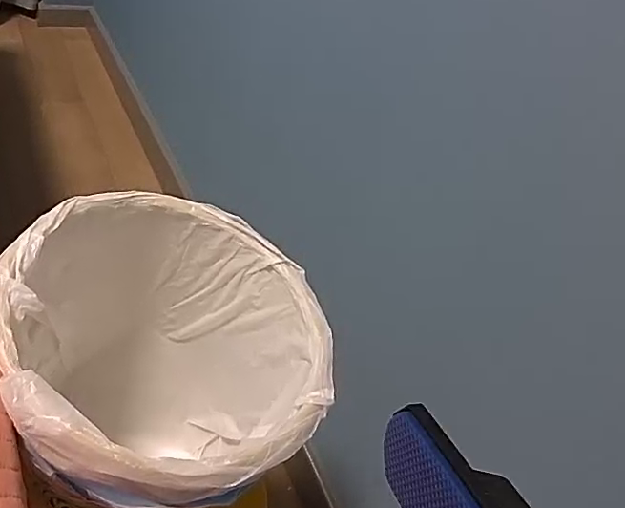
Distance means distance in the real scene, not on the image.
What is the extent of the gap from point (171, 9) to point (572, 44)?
0.991 metres

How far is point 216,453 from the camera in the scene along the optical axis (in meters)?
0.528

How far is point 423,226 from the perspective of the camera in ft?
2.314

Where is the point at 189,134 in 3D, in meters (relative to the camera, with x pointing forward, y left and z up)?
(1.217, 0.256, 0.255)

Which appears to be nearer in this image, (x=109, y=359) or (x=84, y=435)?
(x=84, y=435)

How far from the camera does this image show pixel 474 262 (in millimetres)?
645

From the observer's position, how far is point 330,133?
0.831m

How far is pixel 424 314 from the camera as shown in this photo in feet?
2.339

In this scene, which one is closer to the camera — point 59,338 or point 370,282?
point 59,338

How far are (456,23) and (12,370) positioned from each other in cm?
56.7

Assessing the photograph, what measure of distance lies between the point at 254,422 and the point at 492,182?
1.139ft

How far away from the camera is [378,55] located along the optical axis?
0.734 meters

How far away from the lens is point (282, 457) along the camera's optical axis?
13.95 inches

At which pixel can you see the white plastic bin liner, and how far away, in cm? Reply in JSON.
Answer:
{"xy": [165, 342], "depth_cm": 56.8}

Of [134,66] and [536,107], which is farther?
[134,66]

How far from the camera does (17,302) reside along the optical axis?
1.153 ft

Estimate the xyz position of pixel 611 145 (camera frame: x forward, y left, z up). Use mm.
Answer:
(488, -282, 94)

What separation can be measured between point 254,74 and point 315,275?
360 millimetres
